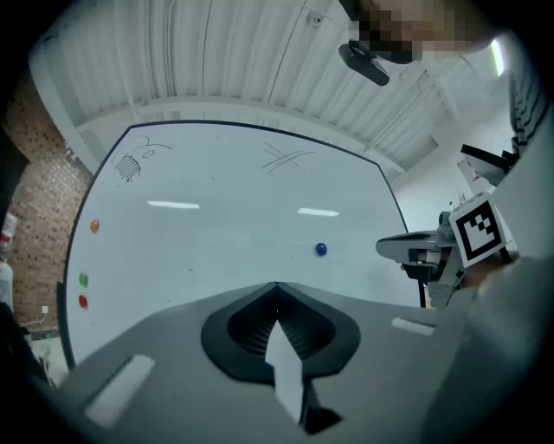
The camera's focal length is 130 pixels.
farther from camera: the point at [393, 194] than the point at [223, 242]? yes
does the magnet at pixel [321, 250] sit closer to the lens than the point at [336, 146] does yes
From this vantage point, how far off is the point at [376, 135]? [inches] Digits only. 69.2
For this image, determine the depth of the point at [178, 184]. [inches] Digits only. 10.1
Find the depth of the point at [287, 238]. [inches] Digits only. 11.1
